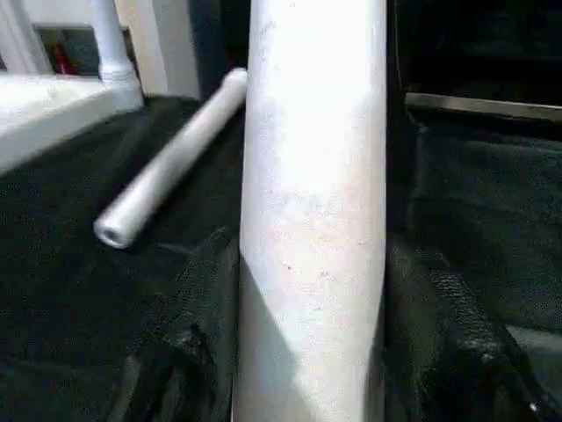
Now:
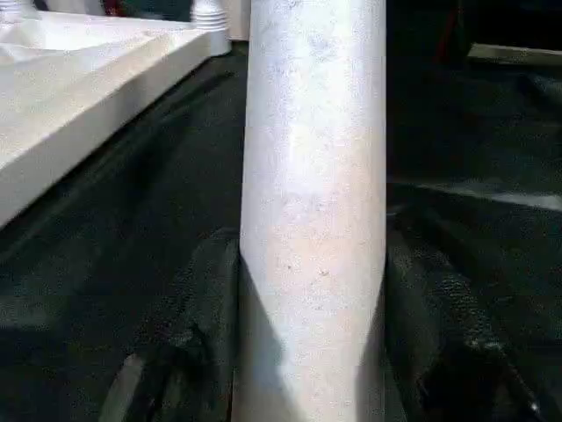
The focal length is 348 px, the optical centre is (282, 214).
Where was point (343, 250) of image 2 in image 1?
moved
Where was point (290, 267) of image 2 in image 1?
moved
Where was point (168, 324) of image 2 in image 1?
on the gripper
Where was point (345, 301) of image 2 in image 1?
moved
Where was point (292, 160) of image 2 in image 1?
moved
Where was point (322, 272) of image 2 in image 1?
moved
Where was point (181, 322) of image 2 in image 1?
on the gripper
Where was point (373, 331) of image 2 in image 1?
moved
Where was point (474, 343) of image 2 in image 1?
on the gripper
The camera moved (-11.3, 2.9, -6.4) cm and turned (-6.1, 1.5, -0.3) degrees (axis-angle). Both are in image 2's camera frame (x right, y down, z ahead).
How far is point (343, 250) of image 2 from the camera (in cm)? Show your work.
Match in image 1: it moved, so can't triangulate
Depth ≈ 8.3 cm
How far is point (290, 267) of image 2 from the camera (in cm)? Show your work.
Match in image 1: it moved, so can't triangulate
Depth ≈ 8.2 cm
